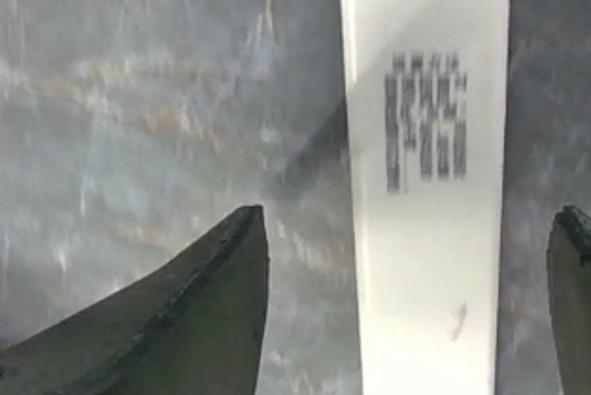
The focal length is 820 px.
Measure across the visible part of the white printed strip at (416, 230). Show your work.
True size ≈ 2.8 cm
Edges: (355, 230), (499, 230)
Size in pixels = 499 − 355 = 144 px
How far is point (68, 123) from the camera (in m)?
0.153
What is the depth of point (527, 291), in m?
0.171
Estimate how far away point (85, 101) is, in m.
0.151
